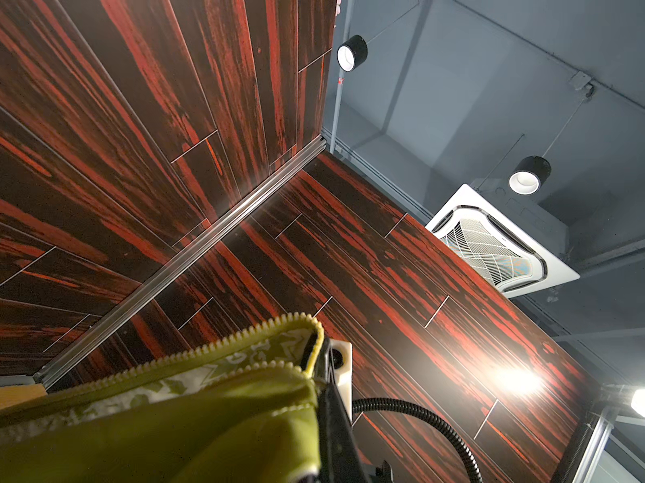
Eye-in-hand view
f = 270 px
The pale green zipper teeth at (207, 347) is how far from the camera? Close to 11 cm.
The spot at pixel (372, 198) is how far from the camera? Close to 85 cm.
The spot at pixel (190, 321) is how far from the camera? Close to 69 cm.
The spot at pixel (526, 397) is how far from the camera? Close to 69 cm.
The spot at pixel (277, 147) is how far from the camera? Close to 76 cm.
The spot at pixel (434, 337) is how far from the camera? Close to 72 cm.
